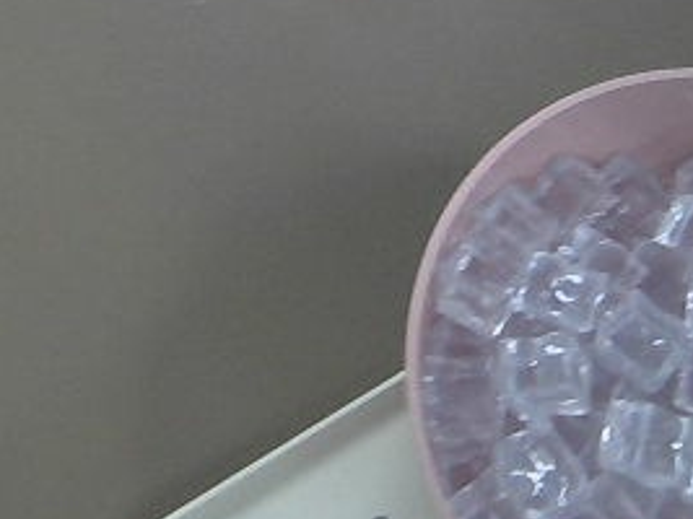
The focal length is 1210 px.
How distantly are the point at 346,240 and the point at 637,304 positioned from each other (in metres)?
0.12

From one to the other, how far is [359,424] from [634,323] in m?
0.11

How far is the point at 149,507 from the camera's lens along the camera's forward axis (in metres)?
0.44

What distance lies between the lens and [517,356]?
39.9cm

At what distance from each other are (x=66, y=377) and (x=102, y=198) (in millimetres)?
72

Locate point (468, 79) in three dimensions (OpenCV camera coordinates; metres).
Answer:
(0.050, -0.074, 0.500)

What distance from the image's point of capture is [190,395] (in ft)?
1.48

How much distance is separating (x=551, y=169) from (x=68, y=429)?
195mm

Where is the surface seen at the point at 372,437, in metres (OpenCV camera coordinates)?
(0.009, 0.064, 0.452)

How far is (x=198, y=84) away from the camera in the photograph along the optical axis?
48.7 cm

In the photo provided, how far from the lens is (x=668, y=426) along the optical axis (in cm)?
40.1

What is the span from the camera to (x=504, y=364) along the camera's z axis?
398 mm

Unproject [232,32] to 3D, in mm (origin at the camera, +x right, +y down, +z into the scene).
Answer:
(-47, -94, 496)

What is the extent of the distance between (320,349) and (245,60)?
123mm

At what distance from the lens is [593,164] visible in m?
0.42

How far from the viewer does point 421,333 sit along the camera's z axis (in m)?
0.37

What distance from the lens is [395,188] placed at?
1.582ft

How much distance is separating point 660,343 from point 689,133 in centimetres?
7.3
